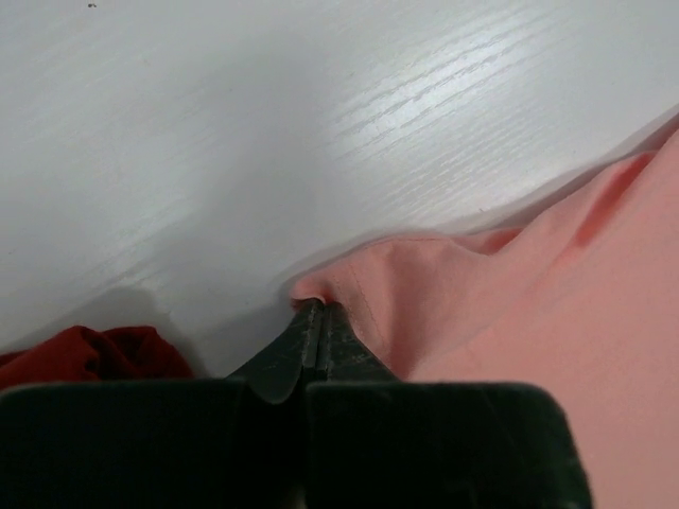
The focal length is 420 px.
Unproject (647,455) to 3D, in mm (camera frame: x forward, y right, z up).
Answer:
(203, 151, -96)

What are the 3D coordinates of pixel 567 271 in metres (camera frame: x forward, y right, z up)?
(0.165, 0.090, -0.005)

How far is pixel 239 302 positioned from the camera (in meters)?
0.14

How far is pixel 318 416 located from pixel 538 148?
0.522ft

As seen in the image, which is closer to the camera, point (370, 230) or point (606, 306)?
point (370, 230)

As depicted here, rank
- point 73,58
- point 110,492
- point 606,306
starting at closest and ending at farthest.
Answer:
1. point 110,492
2. point 73,58
3. point 606,306

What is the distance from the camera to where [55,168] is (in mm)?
125

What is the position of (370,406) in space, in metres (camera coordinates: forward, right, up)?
(0.033, 0.002, -0.012)

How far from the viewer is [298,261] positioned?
0.15 m

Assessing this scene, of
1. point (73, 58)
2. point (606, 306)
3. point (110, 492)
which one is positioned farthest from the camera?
point (606, 306)

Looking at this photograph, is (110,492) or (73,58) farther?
(73,58)

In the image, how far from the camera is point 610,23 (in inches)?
6.20

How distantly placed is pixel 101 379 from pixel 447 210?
125mm

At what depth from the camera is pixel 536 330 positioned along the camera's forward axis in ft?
0.55

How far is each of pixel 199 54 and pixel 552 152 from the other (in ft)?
0.43

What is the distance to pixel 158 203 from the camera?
13.3 cm

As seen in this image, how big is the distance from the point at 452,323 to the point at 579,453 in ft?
0.34

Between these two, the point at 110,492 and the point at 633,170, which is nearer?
the point at 110,492

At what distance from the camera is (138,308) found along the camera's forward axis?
0.14 metres

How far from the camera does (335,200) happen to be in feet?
0.48

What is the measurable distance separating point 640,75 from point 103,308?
21.9 centimetres

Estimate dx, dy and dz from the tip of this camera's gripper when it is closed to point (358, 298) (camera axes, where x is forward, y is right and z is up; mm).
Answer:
(1, 11, 3)

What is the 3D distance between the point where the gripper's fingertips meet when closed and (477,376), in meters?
0.07

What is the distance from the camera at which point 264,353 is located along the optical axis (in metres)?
0.09

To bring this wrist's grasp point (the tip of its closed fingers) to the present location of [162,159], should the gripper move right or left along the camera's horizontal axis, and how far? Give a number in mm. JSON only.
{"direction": "left", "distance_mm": 51}

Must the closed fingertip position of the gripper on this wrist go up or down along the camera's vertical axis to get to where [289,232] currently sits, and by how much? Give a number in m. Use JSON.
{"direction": "up", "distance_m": 0.026}

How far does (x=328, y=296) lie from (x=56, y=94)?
104 millimetres
